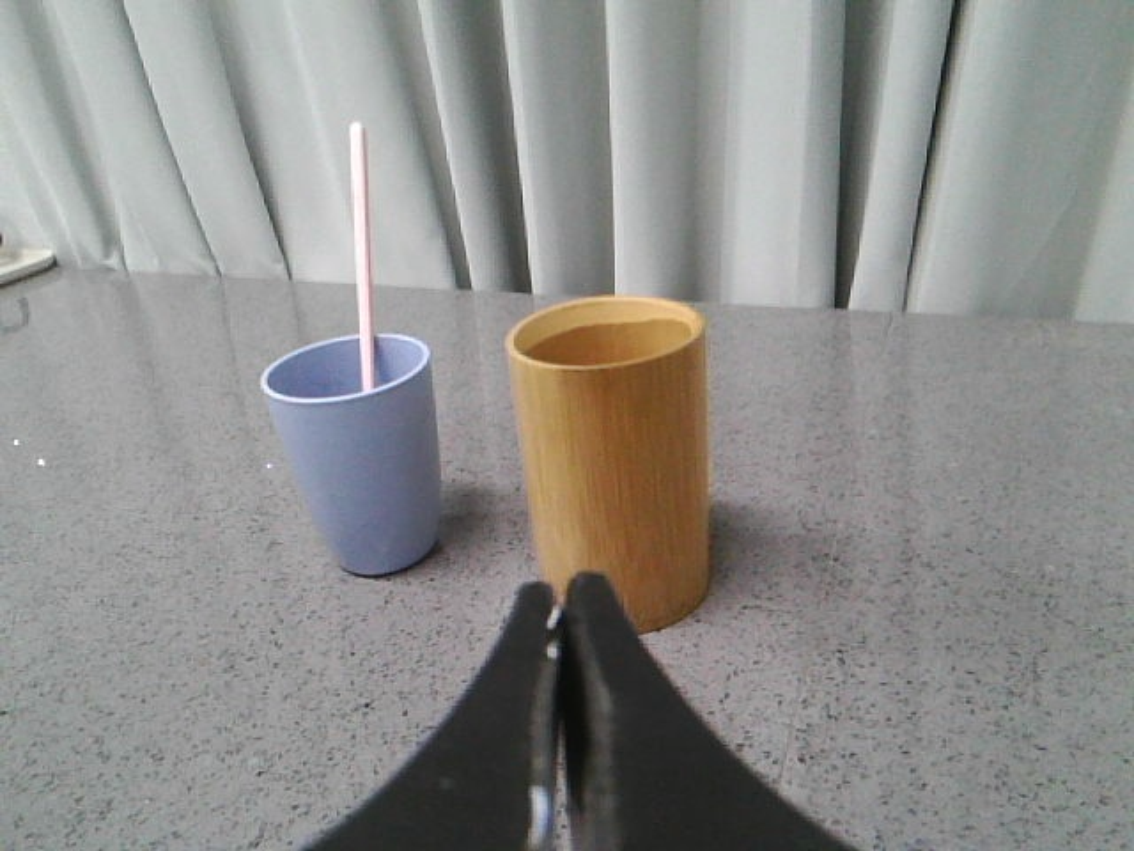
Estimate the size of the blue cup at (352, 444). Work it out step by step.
True size ≈ 12.0 cm
Edges: (342, 337), (366, 575)
Apparent size = √((366 − 342)² + (575 − 337)²) = 239 px
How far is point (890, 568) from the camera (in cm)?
40.6
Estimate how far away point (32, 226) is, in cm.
105.4
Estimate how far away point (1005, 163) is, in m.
0.614
